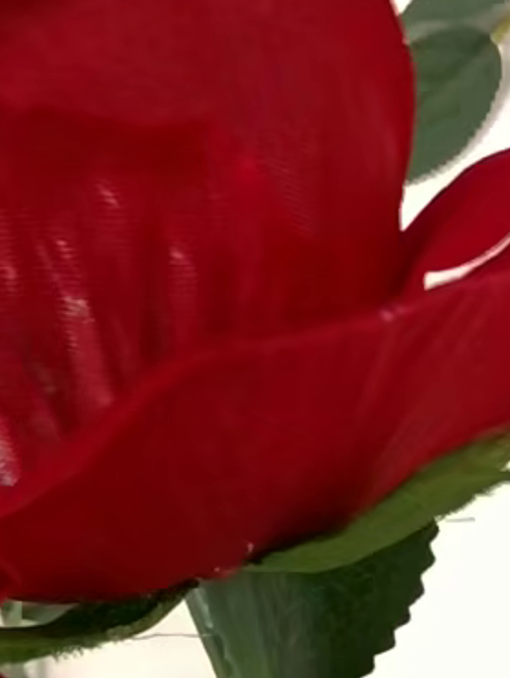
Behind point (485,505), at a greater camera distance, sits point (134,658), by 7.0 cm.
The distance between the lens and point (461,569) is 24.4 cm.
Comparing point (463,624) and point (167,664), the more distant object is point (167,664).
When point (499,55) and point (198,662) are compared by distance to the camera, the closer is point (499,55).
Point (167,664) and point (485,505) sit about 15.9 cm from each other.
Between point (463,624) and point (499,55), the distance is 19.8 cm.
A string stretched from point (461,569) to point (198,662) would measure 12.4 cm.
